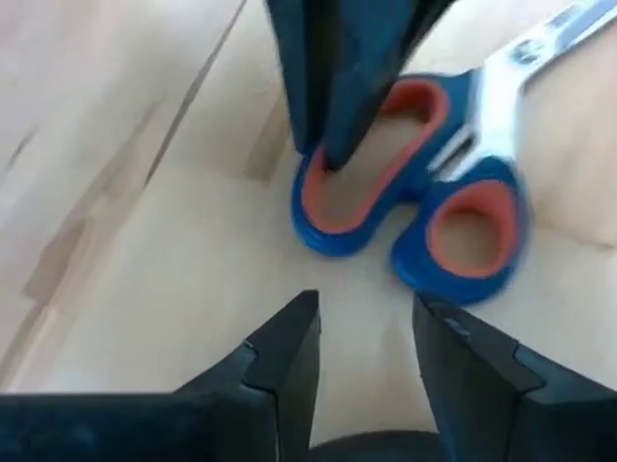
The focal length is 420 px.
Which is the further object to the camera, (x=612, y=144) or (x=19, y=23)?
(x=19, y=23)

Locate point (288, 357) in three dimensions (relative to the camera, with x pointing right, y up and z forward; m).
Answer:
(-0.003, -0.021, 0.069)

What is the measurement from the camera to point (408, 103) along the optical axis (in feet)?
0.528

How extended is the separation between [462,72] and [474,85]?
1.7 centimetres

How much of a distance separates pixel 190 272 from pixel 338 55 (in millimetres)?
85

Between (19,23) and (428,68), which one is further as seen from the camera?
(19,23)

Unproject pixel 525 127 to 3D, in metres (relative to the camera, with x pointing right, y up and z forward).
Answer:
(0.084, 0.040, 0.157)

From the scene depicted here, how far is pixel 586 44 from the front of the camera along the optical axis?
0.170 m

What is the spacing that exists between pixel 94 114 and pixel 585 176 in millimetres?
193

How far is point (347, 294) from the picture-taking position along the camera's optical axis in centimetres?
13.8

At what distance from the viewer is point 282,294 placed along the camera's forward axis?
0.140m

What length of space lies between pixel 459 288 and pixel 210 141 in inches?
4.22

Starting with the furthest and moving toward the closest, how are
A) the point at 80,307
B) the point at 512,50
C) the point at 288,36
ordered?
1. the point at 512,50
2. the point at 80,307
3. the point at 288,36

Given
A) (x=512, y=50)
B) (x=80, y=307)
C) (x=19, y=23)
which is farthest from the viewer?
(x=19, y=23)

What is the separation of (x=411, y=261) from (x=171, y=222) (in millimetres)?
86

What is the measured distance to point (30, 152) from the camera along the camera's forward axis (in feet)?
0.556

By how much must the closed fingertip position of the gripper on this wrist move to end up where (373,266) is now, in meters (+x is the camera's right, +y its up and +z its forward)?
(0.006, 0.008, 0.032)

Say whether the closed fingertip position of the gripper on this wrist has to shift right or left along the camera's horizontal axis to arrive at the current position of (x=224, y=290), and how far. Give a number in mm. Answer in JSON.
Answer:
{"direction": "left", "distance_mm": 44}

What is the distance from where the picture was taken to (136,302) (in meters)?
0.143

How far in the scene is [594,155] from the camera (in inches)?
5.90

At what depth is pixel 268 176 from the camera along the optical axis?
0.157 m

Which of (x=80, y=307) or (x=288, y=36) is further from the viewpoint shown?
(x=80, y=307)

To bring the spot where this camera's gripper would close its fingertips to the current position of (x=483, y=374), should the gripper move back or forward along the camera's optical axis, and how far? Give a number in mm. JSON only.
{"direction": "back", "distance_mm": 42}

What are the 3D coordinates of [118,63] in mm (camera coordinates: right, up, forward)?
(-82, 72, 184)

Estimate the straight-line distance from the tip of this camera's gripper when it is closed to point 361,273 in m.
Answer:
0.032

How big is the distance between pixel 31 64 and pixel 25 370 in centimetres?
13.1

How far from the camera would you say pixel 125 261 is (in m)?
0.149
